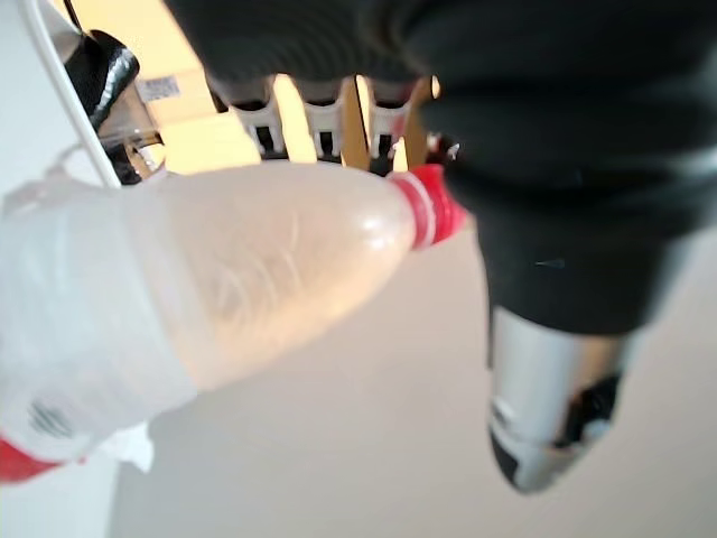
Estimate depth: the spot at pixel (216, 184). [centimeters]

7.5 cm

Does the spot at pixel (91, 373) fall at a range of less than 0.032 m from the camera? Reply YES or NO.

NO

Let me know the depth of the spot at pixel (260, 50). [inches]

2.9 in

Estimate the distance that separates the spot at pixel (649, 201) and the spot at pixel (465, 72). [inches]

1.3 in

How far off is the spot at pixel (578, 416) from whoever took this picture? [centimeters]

7.0 cm

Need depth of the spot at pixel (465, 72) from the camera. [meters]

0.053 m

